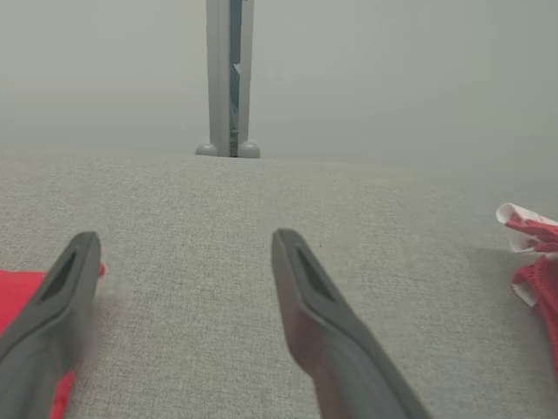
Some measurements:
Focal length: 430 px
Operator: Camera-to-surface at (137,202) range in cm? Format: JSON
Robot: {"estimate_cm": 35.0}
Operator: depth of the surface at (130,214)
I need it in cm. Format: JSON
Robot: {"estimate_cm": 33.2}
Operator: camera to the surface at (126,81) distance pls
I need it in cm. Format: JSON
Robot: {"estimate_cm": 68.1}
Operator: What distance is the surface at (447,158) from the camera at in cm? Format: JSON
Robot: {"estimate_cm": 76.0}
